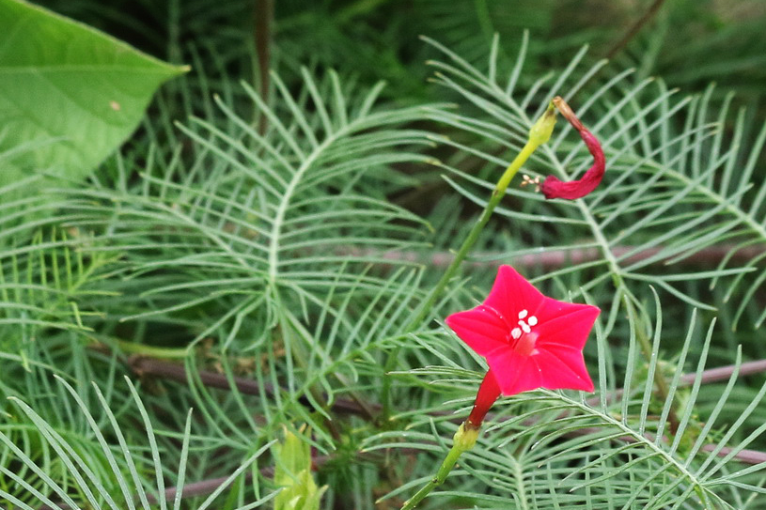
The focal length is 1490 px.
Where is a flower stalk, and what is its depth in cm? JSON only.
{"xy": [472, 237], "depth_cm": 21.0}
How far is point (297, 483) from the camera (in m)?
0.213
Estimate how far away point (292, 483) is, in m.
0.215
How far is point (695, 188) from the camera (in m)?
0.267
